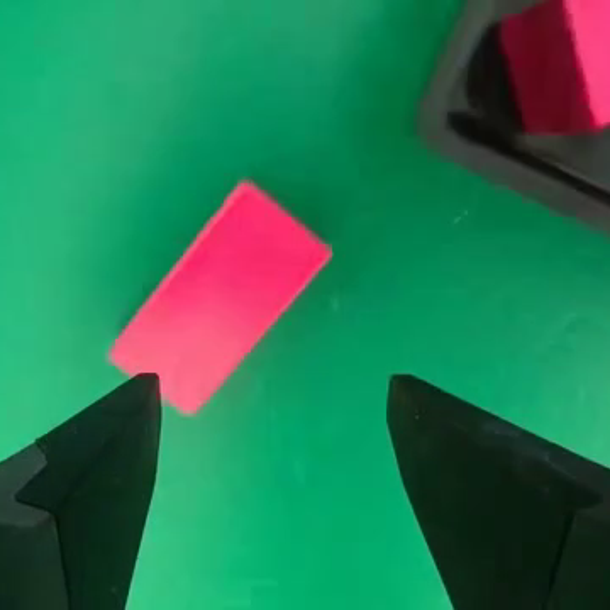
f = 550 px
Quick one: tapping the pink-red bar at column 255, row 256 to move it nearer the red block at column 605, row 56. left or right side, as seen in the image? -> left
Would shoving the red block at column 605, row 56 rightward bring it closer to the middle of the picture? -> no
